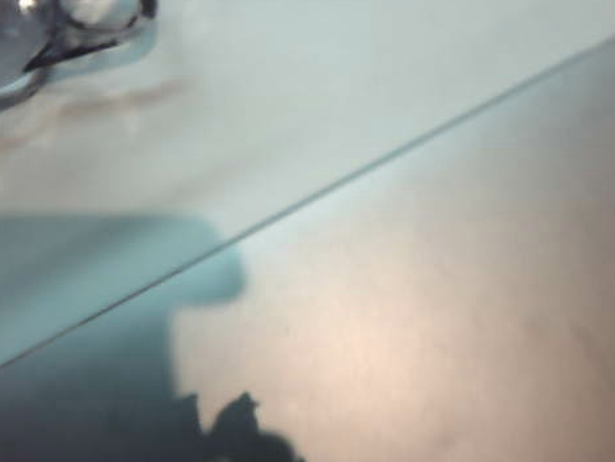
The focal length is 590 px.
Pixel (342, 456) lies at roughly 0.157 m from the camera.
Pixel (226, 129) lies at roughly 0.187 m from the camera.
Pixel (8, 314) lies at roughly 0.174 m from the camera.
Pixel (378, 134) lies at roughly 0.190 m from the camera.
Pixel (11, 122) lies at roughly 0.182 m from the camera.
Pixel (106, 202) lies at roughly 0.181 m from the camera.
